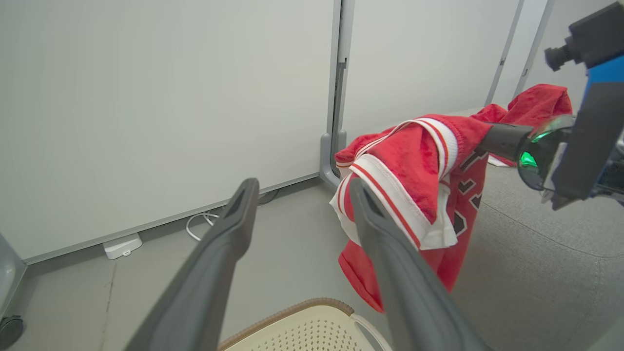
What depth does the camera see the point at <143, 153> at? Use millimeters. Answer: Close to 611 millimeters.
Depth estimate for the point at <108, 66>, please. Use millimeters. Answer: That's 501 millimeters.
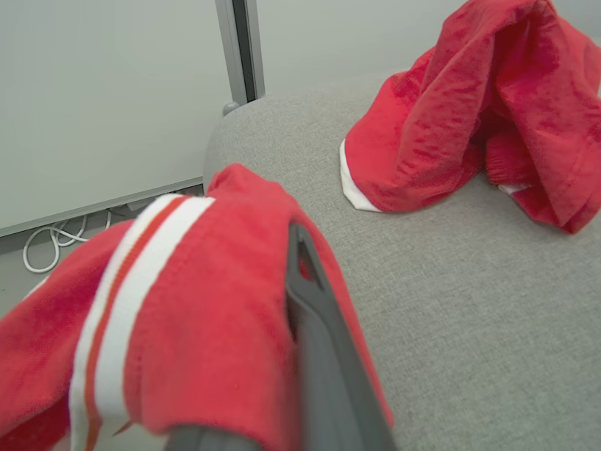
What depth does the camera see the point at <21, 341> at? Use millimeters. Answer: Close to 79 millimeters.
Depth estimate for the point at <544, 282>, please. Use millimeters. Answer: That's 224 millimeters.
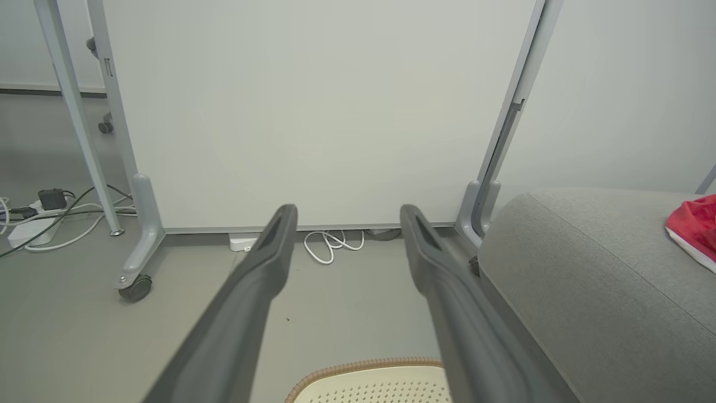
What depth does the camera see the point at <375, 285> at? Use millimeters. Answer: Close to 755 millimeters.
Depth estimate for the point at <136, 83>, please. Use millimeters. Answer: That's 578 millimeters.
